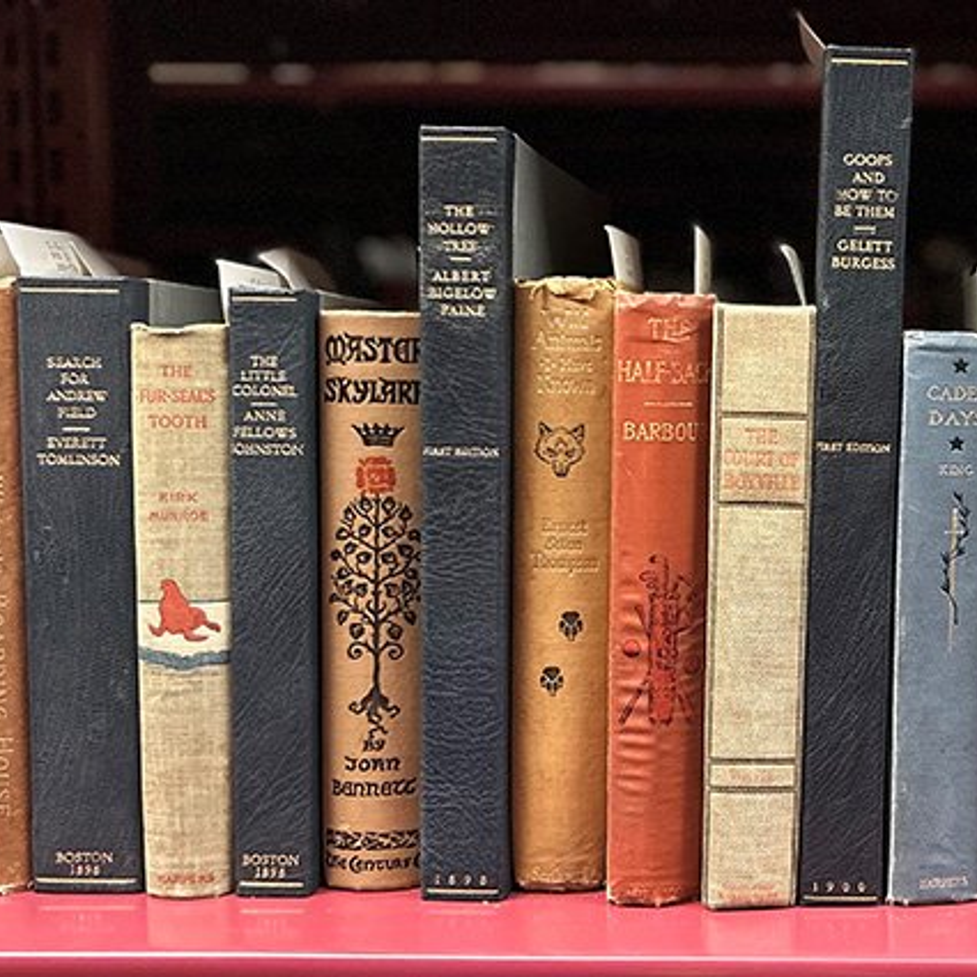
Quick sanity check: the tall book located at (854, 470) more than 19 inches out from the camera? Yes
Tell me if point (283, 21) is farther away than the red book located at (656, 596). Yes
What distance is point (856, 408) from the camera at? 28.3 inches
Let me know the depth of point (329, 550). 28.8 inches
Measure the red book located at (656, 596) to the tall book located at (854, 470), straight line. 3.0 inches
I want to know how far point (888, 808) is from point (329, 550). 7.9 inches
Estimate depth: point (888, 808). 28.9 inches
